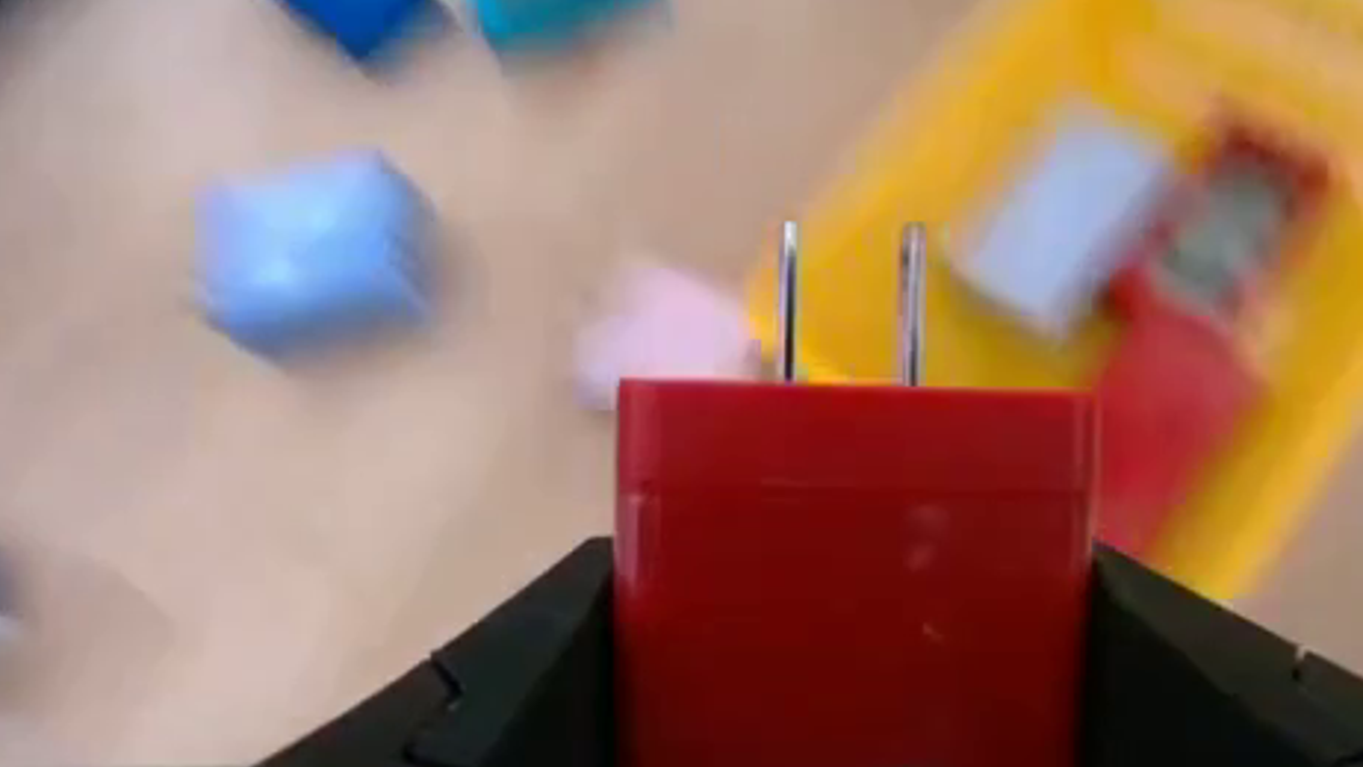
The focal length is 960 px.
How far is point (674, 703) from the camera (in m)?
0.084
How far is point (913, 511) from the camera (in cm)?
8.4
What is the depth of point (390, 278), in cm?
26.7
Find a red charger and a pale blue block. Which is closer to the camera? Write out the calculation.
Red charger: at (857, 514), depth ≈ 8.3 cm
Pale blue block: at (320, 228), depth ≈ 27.4 cm
Comparison: 8.3 < 27.4
Closer to the camera: red charger
